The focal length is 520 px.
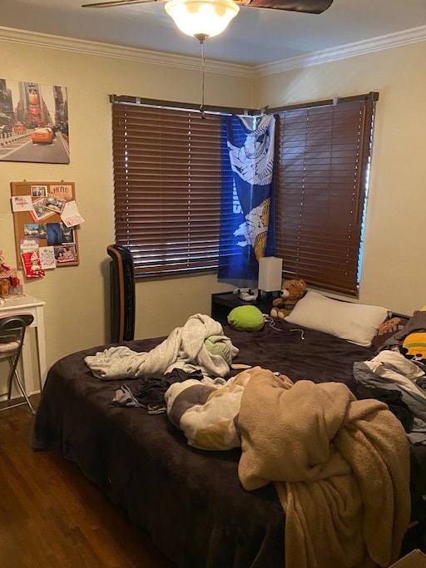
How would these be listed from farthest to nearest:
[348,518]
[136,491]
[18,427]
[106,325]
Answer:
[106,325], [18,427], [136,491], [348,518]

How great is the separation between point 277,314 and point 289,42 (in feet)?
6.42

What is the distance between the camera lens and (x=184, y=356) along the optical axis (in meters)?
2.84

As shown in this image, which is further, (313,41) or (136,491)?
(313,41)

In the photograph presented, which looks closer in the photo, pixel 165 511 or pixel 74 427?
pixel 165 511

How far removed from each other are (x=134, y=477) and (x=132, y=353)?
0.86 m

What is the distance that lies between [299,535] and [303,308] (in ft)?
7.93

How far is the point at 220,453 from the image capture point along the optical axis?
2007 millimetres

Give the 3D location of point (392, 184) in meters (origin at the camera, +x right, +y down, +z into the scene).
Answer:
(1.23, -0.68, 3.63)

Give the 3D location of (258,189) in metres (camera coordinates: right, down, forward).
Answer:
(0.39, -0.82, 4.55)

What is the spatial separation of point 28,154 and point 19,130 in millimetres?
162

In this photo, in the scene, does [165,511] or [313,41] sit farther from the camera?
[313,41]

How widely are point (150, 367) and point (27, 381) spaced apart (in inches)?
57.6

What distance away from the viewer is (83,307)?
4.01 m

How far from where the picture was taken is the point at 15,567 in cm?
211

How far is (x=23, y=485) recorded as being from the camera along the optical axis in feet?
8.80

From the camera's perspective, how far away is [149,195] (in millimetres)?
4201

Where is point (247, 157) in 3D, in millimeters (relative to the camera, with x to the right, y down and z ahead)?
(300, -1101, 4592)

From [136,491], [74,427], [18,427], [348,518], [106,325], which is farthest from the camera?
[106,325]

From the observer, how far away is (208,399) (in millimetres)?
2140

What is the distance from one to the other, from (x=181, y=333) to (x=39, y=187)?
1.56 m

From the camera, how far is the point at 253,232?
4.61 metres

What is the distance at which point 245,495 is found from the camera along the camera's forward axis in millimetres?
1777
